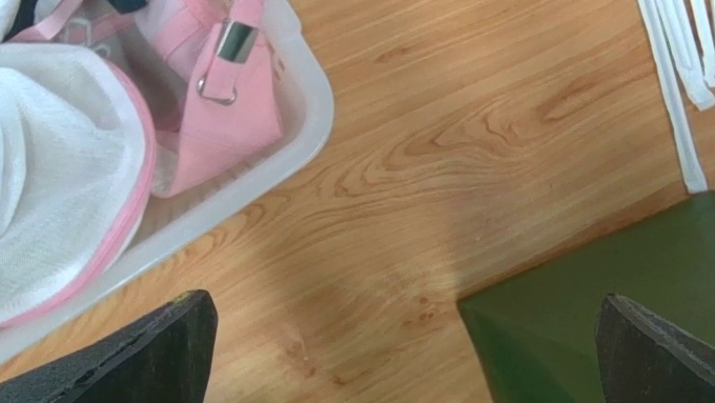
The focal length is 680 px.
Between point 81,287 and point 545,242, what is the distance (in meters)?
0.301

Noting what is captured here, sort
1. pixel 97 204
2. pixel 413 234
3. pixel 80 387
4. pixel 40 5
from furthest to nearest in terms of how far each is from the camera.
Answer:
pixel 413 234 → pixel 40 5 → pixel 97 204 → pixel 80 387

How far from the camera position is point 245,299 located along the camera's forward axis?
0.454 metres

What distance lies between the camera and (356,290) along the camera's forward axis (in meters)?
0.462

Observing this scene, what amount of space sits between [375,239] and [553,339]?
178mm

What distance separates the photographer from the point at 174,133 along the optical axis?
1.222ft

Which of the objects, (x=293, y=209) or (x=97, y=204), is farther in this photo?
(x=293, y=209)

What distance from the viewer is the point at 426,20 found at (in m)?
0.485

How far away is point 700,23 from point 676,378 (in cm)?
47.9

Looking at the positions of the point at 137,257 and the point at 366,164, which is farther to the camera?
the point at 366,164

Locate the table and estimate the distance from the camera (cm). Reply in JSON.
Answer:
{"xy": [405, 301], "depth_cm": 46.4}

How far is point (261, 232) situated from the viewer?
1.508 feet

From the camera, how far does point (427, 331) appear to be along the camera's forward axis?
1.519 feet

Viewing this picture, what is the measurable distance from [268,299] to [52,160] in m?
0.167

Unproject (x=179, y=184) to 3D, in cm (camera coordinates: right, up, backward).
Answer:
(-9.6, 0.9, -37.9)

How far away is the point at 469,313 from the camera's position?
44.5cm

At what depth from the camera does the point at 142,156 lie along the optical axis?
0.344 m

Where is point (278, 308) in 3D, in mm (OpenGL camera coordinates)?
(-52, -71, -456)
